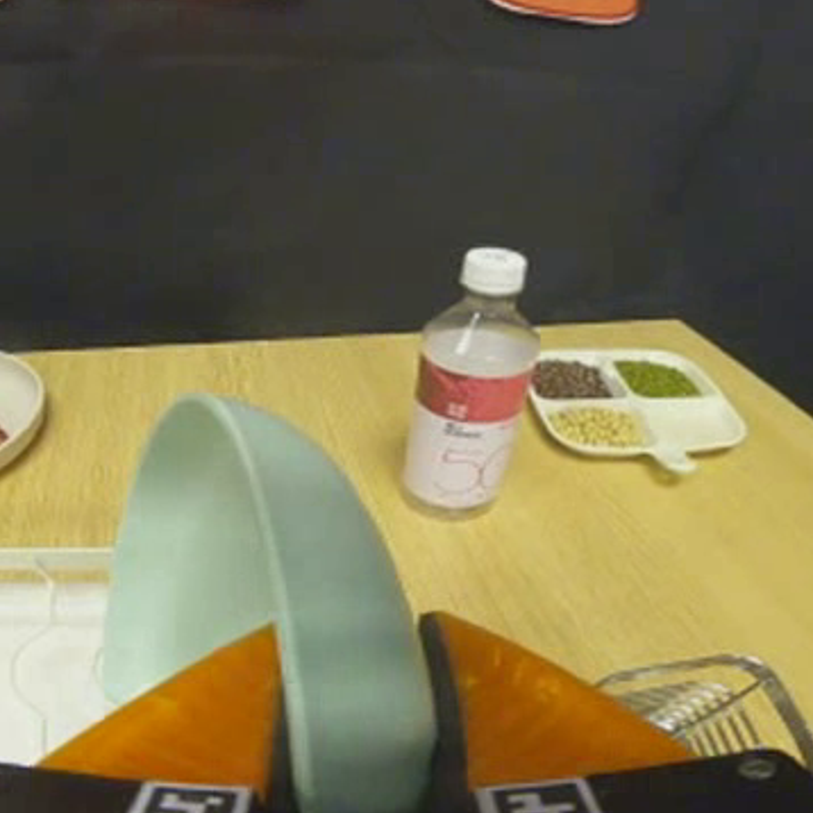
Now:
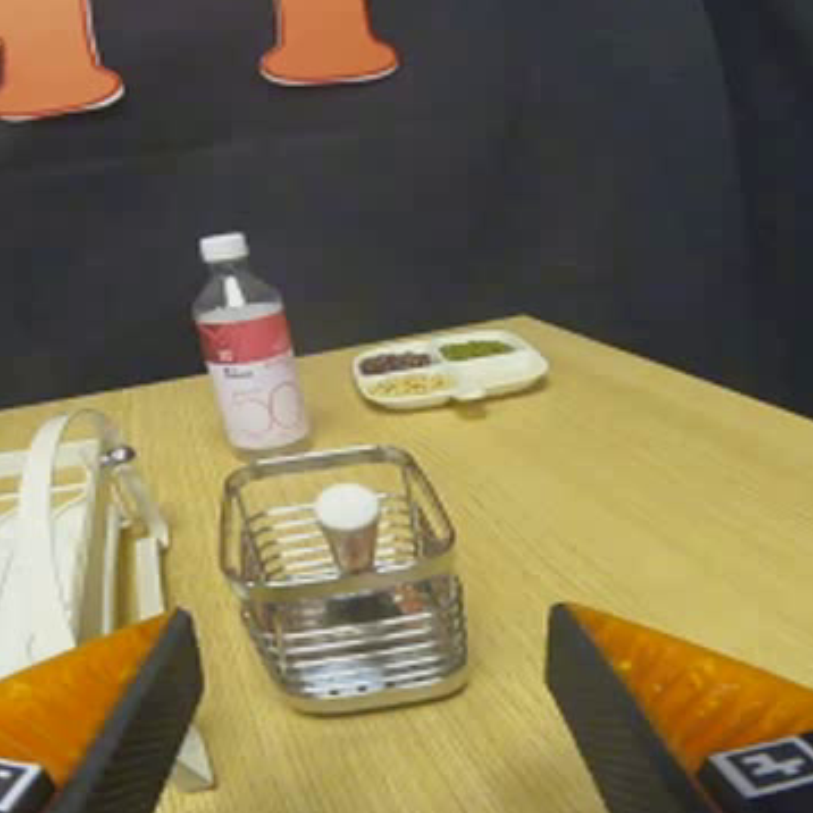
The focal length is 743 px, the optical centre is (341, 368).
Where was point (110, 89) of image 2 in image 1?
out of view
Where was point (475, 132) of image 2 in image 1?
[694, 112]
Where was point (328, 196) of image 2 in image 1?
[520, 152]
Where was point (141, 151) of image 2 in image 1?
[305, 52]
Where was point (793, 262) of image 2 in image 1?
out of view
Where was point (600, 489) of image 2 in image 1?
[811, 631]
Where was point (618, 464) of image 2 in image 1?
out of view
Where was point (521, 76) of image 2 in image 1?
[755, 59]
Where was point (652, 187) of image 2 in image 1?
out of view
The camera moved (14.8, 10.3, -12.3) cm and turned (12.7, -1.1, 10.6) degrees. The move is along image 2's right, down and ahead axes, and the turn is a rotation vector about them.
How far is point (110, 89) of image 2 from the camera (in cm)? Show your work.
Same point in image 1: out of view, so can't triangulate
Depth by eye ≈ 67.6 cm
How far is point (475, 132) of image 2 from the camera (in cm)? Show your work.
Same point in image 1: (694, 112)
Lens distortion: too large to triangulate
Depth by eye ≈ 76.3 cm
